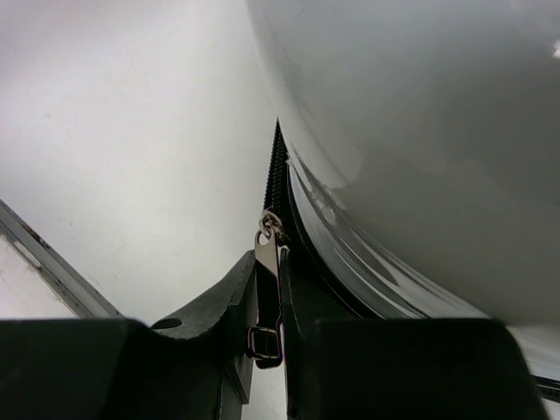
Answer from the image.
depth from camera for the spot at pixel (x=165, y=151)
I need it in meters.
0.307 m
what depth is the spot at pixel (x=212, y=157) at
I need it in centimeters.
29.6 cm
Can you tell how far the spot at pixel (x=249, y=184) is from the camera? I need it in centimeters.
28.2 cm
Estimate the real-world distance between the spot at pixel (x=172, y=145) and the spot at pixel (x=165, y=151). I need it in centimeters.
0.8 cm
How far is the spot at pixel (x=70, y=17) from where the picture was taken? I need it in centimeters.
37.5 cm
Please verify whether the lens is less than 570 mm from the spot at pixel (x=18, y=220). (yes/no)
yes
